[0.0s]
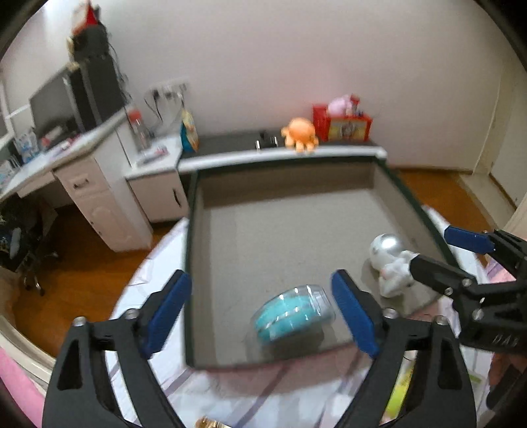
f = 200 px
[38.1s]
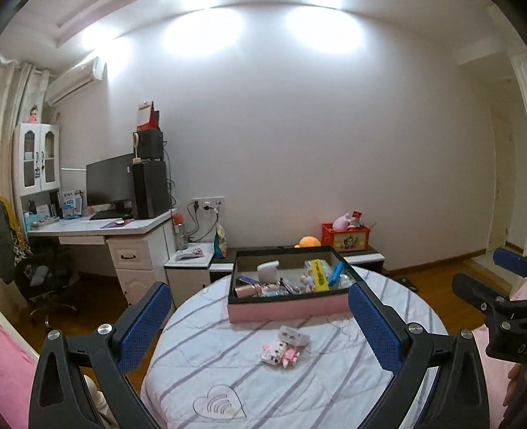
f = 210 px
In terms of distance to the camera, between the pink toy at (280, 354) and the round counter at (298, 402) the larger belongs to the pink toy.
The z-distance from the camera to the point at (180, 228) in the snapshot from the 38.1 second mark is 146.2 cm.
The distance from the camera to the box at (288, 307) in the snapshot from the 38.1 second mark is 37.4 cm.
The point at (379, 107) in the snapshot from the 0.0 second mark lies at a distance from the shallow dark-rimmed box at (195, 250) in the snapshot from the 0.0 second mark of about 155.2 cm.
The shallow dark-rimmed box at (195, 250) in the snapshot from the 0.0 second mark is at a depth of 20.6 cm.
